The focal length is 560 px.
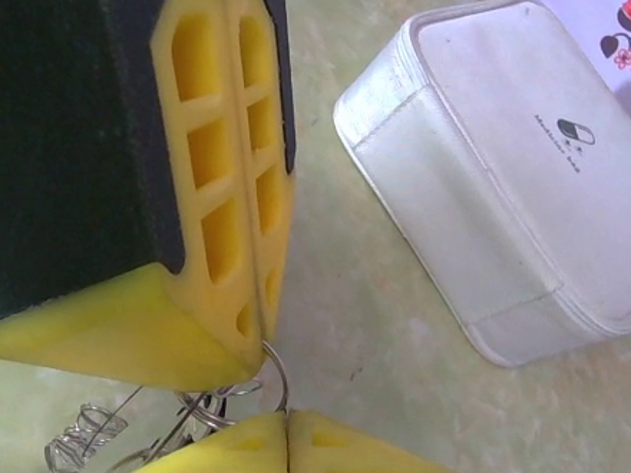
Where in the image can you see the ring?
(284, 370)

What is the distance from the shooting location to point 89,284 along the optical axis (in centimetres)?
6.3

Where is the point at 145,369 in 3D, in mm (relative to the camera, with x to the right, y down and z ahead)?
(-25, 20, 81)

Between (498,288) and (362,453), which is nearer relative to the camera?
(362,453)

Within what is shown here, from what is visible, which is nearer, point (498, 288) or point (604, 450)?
point (498, 288)

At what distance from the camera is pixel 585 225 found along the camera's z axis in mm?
391

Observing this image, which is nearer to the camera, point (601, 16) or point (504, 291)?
point (504, 291)

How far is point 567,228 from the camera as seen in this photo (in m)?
0.381

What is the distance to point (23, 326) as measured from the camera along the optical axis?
6.9 cm

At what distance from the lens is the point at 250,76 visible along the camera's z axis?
88mm

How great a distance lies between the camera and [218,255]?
79 mm

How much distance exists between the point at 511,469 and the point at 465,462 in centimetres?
4.1

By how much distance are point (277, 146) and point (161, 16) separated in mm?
39

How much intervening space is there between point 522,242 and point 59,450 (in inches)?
11.37

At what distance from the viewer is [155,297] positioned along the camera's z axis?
0.206 ft

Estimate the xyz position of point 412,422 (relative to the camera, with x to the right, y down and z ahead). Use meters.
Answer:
(0.061, 0.119, 0.365)

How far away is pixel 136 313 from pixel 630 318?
0.384 m

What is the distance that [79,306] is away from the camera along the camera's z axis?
6.5 centimetres
